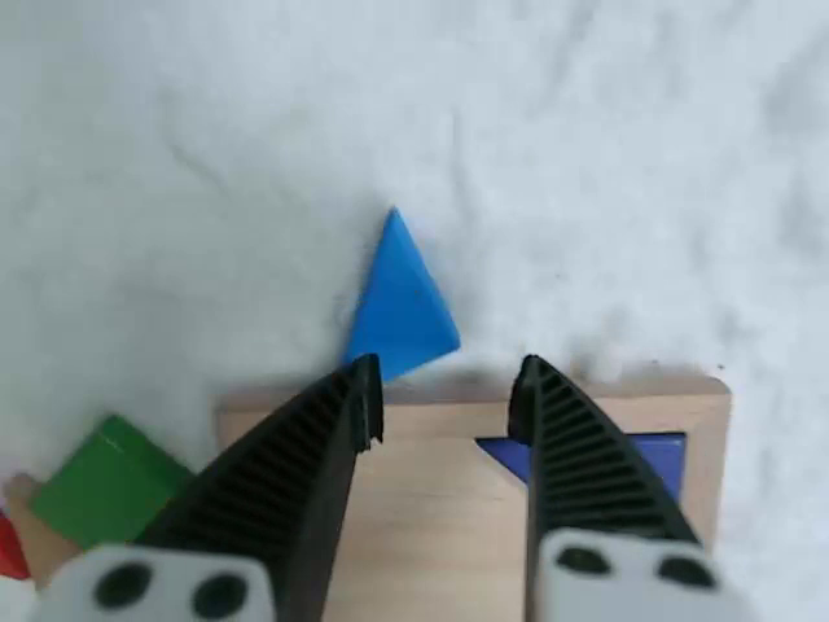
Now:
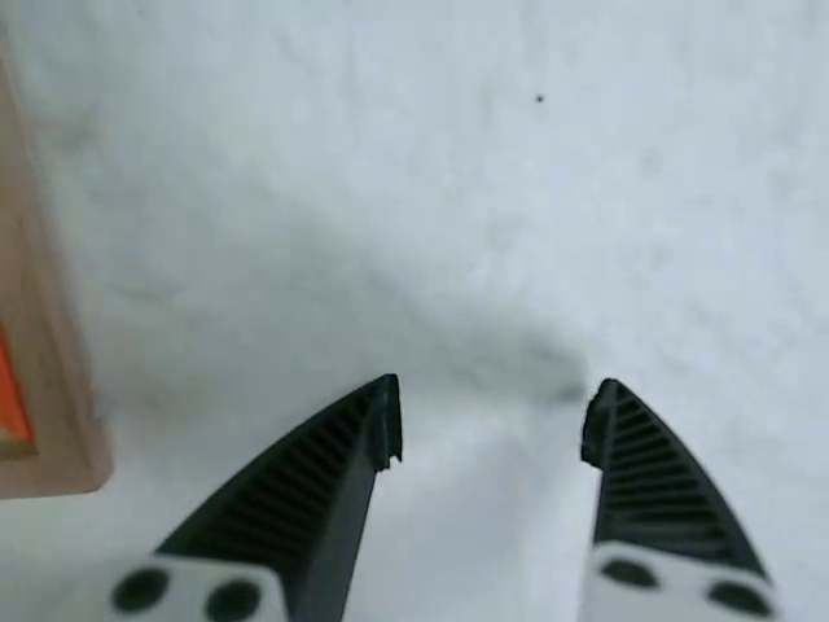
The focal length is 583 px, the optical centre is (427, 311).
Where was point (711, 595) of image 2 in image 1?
on the gripper
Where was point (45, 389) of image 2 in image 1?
out of view
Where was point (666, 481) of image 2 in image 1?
on the gripper
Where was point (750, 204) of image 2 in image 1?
out of view
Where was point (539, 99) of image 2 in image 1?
out of view
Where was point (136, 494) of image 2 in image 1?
out of view
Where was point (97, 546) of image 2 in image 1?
out of view
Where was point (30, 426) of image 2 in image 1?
out of view
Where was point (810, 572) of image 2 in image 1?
out of view
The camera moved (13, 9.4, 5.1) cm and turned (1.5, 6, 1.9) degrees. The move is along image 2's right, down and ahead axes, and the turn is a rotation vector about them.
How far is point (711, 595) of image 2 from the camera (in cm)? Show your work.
Same point in image 1: it moves with the camera, so can't triangulate
Depth ≈ 7.0 cm
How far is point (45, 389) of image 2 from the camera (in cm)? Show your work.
Same point in image 1: out of view, so can't triangulate
Depth ≈ 11.5 cm
